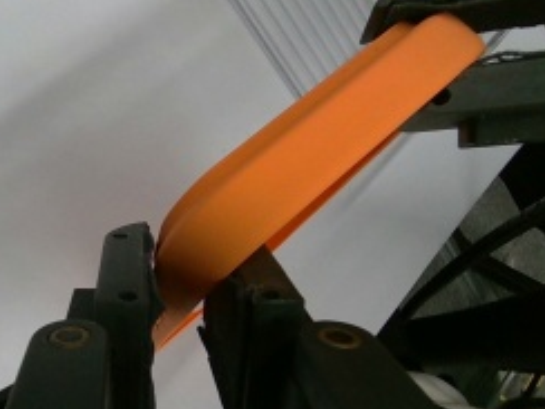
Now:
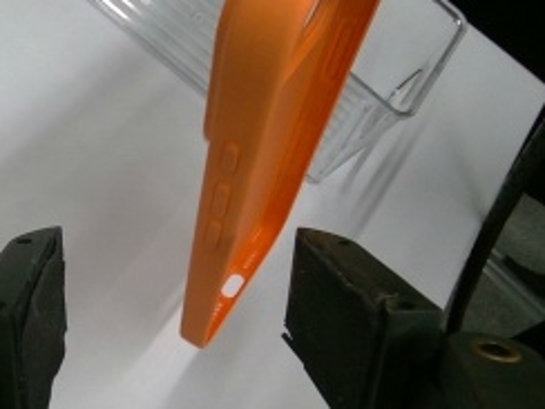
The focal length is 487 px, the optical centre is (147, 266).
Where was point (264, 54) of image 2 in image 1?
moved
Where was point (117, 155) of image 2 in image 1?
[128, 56]
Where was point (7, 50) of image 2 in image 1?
out of view
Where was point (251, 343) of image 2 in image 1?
hidden
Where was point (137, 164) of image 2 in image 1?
[148, 72]
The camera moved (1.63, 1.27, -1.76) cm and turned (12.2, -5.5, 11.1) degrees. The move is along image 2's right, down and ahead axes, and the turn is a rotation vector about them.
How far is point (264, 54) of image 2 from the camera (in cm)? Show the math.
Same point in image 1: it moved, so can't triangulate
Depth by eye ≈ 8.6 cm
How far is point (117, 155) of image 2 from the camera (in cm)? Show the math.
Same point in image 1: (128, 56)
Lens distortion: small
With the camera's turn undone = (128, 56) rotated by (-12.2, 5.5, -11.1) degrees = (147, 173)
Shift in x = 147 − 117 = 30 px
Pixels from centre = 147 − 147 = 0 px
Depth = (focal length × move right − pixels from centre × move ahead) ÷ shift = (487 × 1.63 − 0 × (-1.76)) ÷ 30 = (793.81 − 0) ÷ 30 = 793.81 ÷ 30 = 26.5 cm
